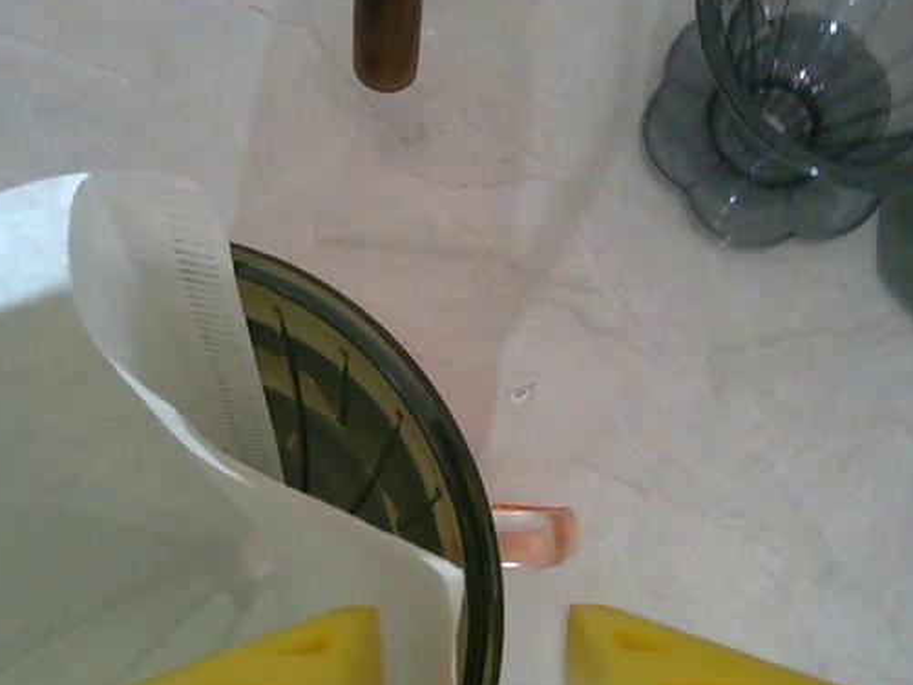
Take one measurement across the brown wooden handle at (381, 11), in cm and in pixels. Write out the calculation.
True size ≈ 2.0 cm
Opposite edges: (355, 10), (421, 13)
Size in pixels = √((421 - 355)² + (13 - 10)²) = 66 px
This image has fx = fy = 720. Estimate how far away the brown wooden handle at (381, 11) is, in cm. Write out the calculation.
Depth = focal length × true size / size in pixels = 720 × 2.0 / 66 = 21.8 cm
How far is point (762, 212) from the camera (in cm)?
26.2
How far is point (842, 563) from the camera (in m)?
0.26
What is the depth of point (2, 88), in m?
0.27
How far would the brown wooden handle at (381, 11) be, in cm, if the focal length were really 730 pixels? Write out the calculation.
Depth = focal length × true size / size in pixels = 730 × 2.0 / 66 = 22.1 cm
